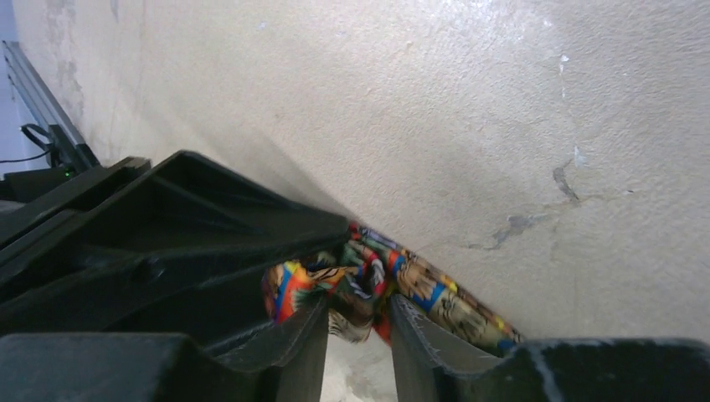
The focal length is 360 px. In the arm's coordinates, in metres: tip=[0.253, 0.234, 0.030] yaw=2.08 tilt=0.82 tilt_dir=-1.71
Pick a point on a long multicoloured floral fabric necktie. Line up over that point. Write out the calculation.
Long multicoloured floral fabric necktie: pixel (376, 268)
Spot straight below the gripper: (360, 292)
Error right in the picture ≈ 0.003 m
Error up in the picture ≈ 0.009 m
Picture right, in the arm's axes = (cos(yaw), sin(yaw)) = (cos(2.08), sin(2.08)) = (-0.487, 0.873)
Picture up, in the arm's axes = (-sin(yaw), cos(yaw)) = (-0.873, -0.487)
Move = error right * picture right + error up * picture up = 0.003 * (-0.487, 0.873) + 0.009 * (-0.873, -0.487) = (-0.009, -0.002) m
New position = tip + move = (0.253, 0.234) + (-0.009, -0.002) = (0.244, 0.232) m
Length of the move = sqrt((-0.009)^2 + (-0.002)^2) = 0.009 m
Lined up to begin with (within 0.02 m)? 0.009 < 0.02, so yes
